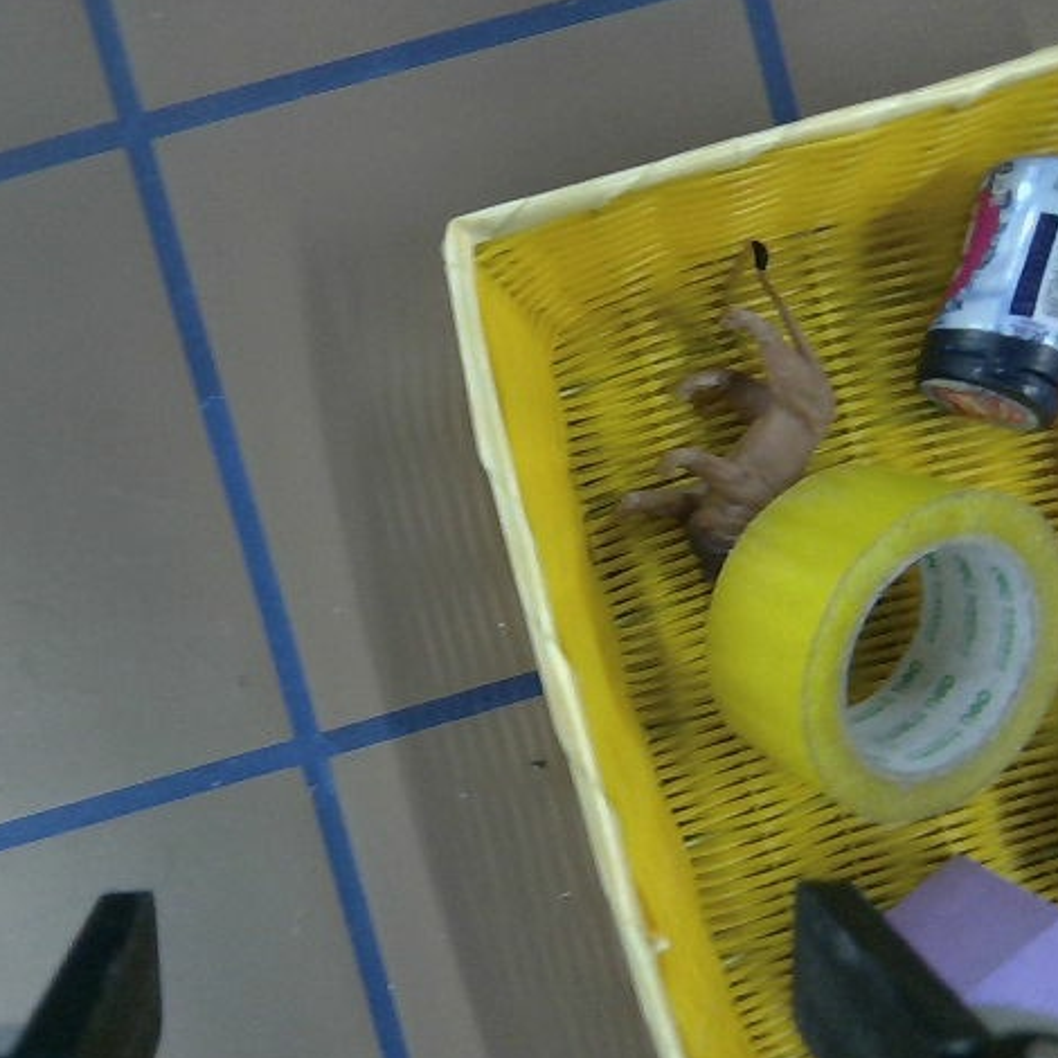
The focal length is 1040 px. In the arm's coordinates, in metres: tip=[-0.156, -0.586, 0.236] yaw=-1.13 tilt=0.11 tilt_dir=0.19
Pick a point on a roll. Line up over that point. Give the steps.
Roll: pixel (910, 750)
Where the gripper would land: (411, 691)
Error right in the image ≈ 0.167 m
Error up in the image ≈ -0.017 m
Image right, in the arm's axes = (cos(yaw), sin(yaw)) = (cos(-1.13), sin(-1.13)) = (0.427, -0.904)
Image up, in the arm's axes = (-sin(yaw), cos(yaw)) = (0.904, 0.427)
Move = error right · image right + error up · image up = 0.167 · (0.427, -0.904) + (-0.017) · (0.904, 0.427) = (0.056, -0.158) m
Target = tip + move = (-0.156, -0.586) + (0.056, -0.158) = (-0.100, -0.744) m
Length of the move = √(0.056² + (-0.158)²) = 0.168 m
Lined up to begin with (within 0.02 m)? 0.168 ≥ 0.02, so no
